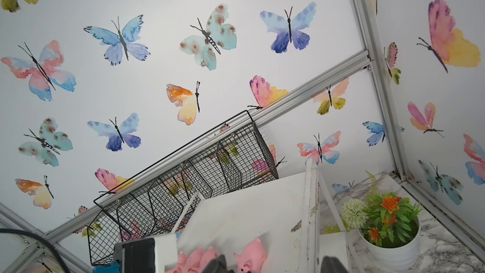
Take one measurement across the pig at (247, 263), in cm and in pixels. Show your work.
Real span ≈ 4.4 cm
Endpoints: (236, 271), (265, 251)
Span in the image = √((265 - 236)² + (271 - 251)²) = 35 px
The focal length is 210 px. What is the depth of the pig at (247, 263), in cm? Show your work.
Depth = focal length × real span / span in the image = 210 × 4.4 / 35 = 26.4 cm
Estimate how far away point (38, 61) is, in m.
0.51
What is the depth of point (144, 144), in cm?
62.6
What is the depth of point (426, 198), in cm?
60.5
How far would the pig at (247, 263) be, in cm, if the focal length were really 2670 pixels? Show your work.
Depth = focal length × real span / span in the image = 2670 × 4.4 / 35 = 335.7 cm
